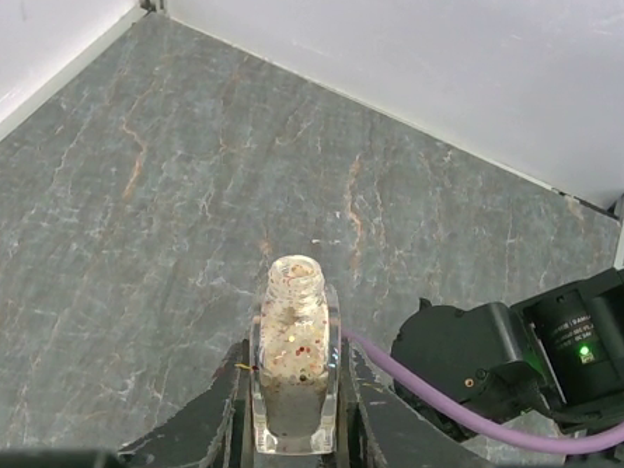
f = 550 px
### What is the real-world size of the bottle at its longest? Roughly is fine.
around 50 mm

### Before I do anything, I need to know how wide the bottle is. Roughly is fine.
around 20 mm

